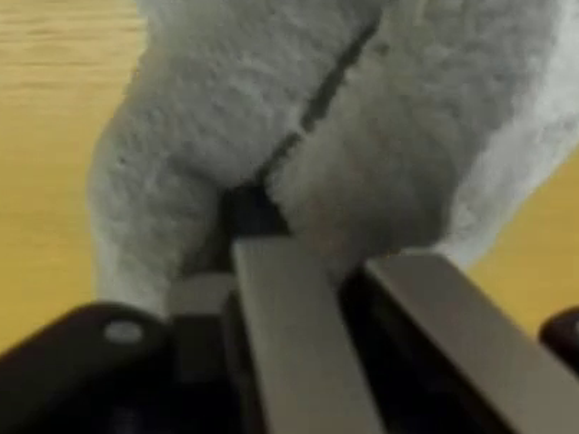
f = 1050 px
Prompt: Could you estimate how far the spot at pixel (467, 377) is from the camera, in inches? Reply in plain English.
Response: Measured from the camera, the spot at pixel (467, 377) is 4.5in away.

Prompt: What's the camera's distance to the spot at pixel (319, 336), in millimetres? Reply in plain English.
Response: The spot at pixel (319, 336) sits 116mm from the camera.

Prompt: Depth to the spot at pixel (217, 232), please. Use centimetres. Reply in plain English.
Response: Seen from the camera, the spot at pixel (217, 232) lies at a depth of 16.5cm.

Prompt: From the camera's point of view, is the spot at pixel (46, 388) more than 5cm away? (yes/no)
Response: yes

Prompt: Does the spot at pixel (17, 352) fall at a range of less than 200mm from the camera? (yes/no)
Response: yes

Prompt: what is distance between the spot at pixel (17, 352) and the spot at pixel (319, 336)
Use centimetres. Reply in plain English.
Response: The distance from the spot at pixel (17, 352) to the spot at pixel (319, 336) is 3.2cm.

